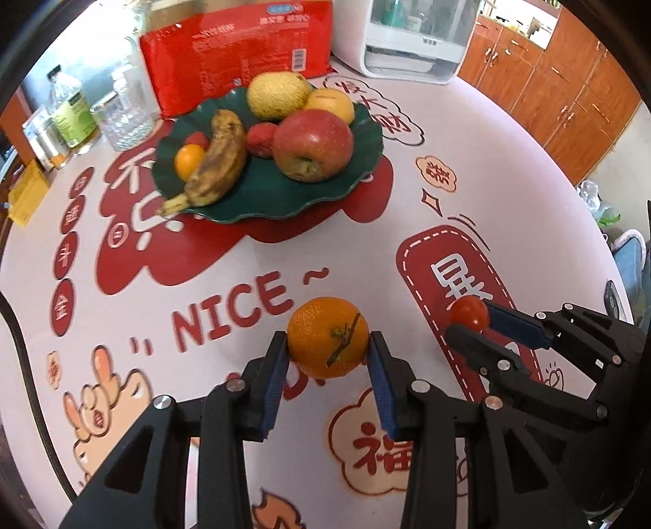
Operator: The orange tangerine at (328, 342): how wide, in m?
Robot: 0.037
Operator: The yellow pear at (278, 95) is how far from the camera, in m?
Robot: 0.203
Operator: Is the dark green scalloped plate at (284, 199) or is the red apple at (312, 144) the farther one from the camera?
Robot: dark green scalloped plate
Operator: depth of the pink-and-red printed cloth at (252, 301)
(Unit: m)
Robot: 0.172
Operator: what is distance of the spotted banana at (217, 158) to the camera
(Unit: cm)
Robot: 17.1
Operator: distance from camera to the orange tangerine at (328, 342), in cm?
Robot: 9.8
